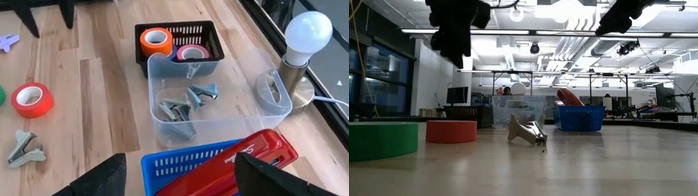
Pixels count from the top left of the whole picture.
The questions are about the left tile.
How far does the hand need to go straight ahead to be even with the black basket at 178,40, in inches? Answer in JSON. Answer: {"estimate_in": 17.5}
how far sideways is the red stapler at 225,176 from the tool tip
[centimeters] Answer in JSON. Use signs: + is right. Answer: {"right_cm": 5.6}
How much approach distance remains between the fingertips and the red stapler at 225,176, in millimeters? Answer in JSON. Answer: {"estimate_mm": 129}
